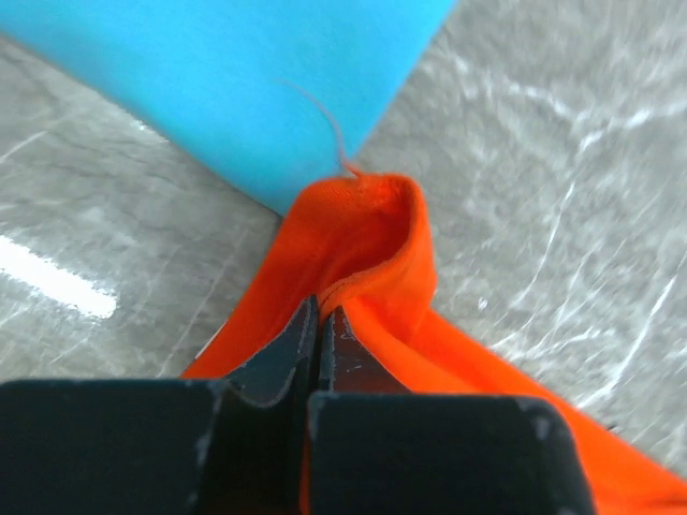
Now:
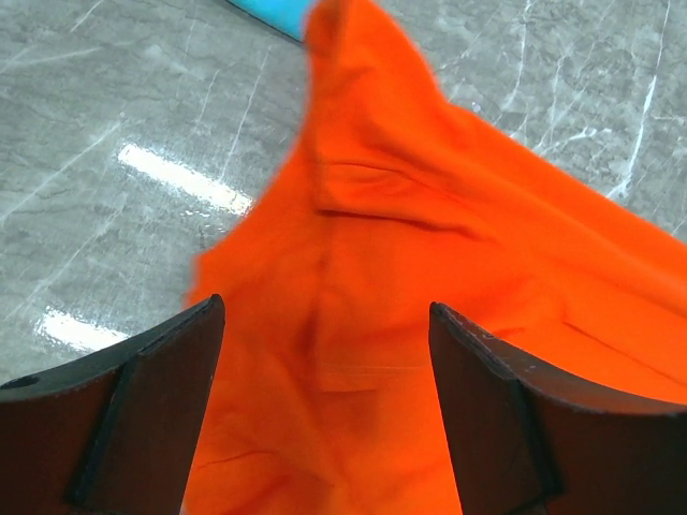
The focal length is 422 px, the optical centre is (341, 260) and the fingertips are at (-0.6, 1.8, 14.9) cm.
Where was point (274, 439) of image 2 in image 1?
out of view
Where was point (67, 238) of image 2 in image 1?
out of view
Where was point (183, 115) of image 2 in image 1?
[120, 299]
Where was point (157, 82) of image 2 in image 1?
[91, 255]
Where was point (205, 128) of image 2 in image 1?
[148, 316]
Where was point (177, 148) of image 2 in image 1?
[105, 340]
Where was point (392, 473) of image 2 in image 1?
out of view
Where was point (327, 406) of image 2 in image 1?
out of view
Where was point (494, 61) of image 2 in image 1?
[516, 254]
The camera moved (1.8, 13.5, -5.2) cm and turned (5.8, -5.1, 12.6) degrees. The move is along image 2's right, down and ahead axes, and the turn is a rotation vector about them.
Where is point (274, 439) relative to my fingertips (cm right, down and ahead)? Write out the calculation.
Match in image 1: out of view, so can't triangulate
Depth by eye ≈ 24.4 cm
Right of the camera ≈ -3.9 cm
Down from the camera ≈ 10.5 cm
From the fingertips = (right, down, depth) − fingertips = (-3.9, 10.5, 24.4) − (-0.6, 1.8, 14.9) = (-3.3, 8.7, 9.5) cm
If I closed now, would that point be between the fingertips? no
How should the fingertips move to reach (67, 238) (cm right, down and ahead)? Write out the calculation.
Match in image 1: out of view, so can't triangulate
Depth by eye ≈ 22.1 cm
Right of the camera ≈ -14.6 cm
Down from the camera ≈ -1.1 cm
From the fingertips = (right, down, depth) − fingertips = (-14.6, -1.1, 22.1) − (-0.6, 1.8, 14.9) = (-14.0, -2.9, 7.2) cm
If I closed now, would that point be between the fingertips? no
